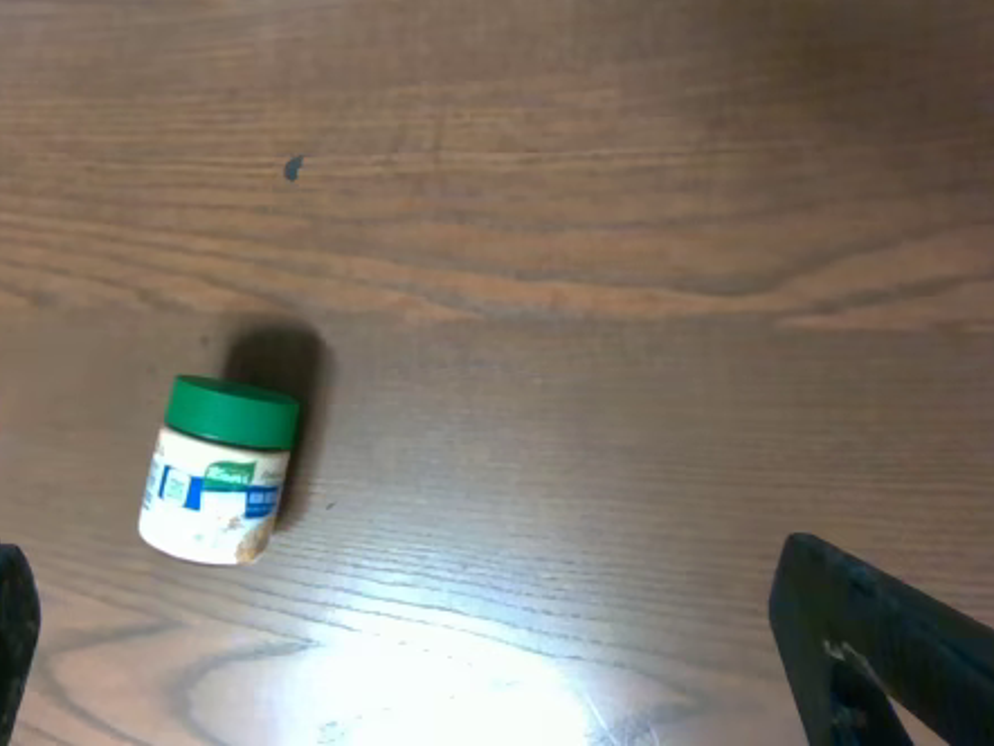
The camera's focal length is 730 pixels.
[request] I'm wondering whether the green-lidded jar near (230, 421) is less wide than 43 mm. True or false?
[reply] false
